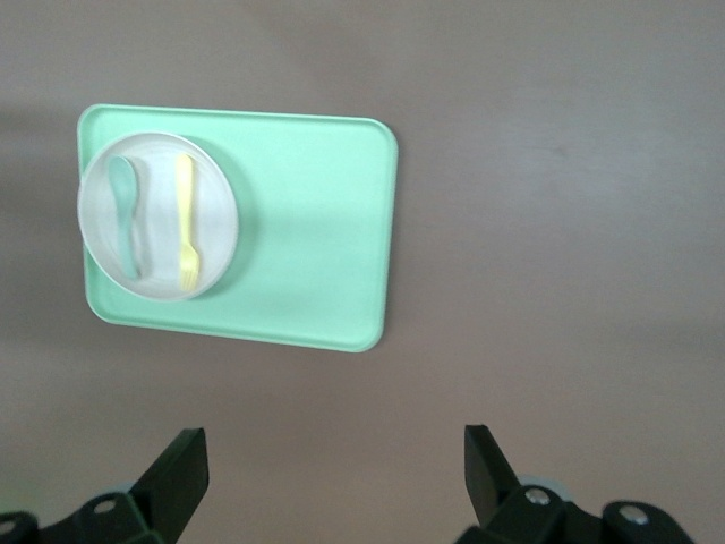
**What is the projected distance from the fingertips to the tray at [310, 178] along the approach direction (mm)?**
351 mm

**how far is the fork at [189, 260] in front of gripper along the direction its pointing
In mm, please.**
371 mm

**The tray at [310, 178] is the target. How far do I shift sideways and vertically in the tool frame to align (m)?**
Left 0.048 m and up 0.128 m

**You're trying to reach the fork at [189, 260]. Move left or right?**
Left

